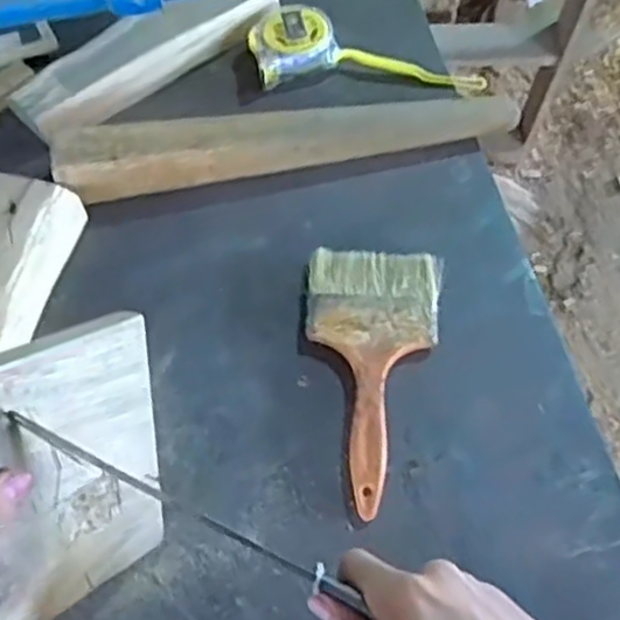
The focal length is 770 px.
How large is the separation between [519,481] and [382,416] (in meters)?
0.095

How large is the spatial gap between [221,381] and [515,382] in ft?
0.659

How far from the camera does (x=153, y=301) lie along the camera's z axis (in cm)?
55.3

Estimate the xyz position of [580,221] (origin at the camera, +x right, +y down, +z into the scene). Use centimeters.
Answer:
(52.9, -17.4, 153.8)

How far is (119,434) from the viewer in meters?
0.430

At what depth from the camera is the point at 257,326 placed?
547 millimetres

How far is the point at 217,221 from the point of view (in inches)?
23.27

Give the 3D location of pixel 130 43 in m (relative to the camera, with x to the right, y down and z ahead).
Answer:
(-0.151, -0.223, 0.634)

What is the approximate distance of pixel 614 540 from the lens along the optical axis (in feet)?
1.564

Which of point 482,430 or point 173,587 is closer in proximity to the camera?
point 173,587

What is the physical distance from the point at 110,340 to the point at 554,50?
1152 millimetres

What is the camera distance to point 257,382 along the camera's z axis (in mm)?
530

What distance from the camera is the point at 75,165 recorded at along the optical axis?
559 millimetres

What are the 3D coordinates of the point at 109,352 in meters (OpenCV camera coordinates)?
(-0.111, 0.023, 0.418)

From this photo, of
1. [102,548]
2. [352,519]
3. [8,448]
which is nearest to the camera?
[8,448]

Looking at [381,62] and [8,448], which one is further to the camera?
[381,62]

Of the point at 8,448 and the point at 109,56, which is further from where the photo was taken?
the point at 109,56

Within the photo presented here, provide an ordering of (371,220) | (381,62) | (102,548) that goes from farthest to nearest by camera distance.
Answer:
1. (381,62)
2. (371,220)
3. (102,548)

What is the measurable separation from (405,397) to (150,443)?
0.576ft

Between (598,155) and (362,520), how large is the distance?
135.7cm

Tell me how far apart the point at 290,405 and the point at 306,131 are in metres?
0.213

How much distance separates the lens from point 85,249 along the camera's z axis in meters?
0.570

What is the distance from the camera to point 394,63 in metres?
0.650
